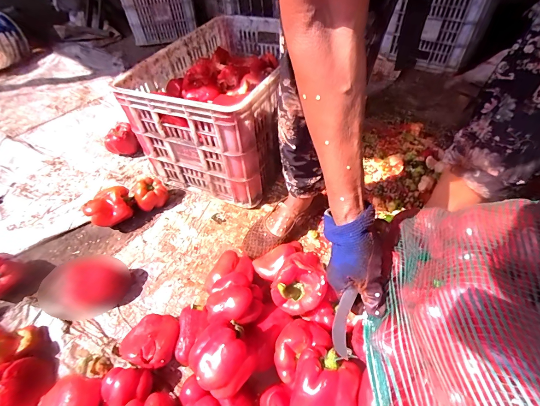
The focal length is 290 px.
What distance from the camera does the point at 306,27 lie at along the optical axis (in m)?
0.26

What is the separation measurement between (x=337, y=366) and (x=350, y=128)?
311 millimetres

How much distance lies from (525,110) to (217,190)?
2.049 feet

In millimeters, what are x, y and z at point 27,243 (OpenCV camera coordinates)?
(-602, 100, 733)

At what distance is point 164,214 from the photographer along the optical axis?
78.4 centimetres

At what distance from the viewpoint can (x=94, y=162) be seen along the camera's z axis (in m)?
0.95

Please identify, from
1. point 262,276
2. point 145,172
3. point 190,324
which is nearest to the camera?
point 190,324

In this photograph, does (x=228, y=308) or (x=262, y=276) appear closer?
(x=228, y=308)

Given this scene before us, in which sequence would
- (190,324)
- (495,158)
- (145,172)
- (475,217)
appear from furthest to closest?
(145,172) → (190,324) → (495,158) → (475,217)

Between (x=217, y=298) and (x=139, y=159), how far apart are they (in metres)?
0.63

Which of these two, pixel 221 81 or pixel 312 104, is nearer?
pixel 312 104

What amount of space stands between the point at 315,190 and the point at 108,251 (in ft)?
1.73

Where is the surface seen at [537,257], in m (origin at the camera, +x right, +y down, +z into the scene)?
(0.254, 0.051, 0.280)

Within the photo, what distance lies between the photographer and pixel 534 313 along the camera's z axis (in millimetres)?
241

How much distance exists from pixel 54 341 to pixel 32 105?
111.0 centimetres

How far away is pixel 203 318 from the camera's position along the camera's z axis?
0.54 metres

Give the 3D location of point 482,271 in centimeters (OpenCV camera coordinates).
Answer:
(19.4, 6.2, 26.9)

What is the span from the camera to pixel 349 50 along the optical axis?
0.27 meters

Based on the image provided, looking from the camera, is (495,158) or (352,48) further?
(495,158)

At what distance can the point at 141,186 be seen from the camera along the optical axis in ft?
2.44

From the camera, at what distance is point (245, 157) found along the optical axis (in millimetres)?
657

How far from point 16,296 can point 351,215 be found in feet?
2.52

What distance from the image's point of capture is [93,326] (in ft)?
1.92
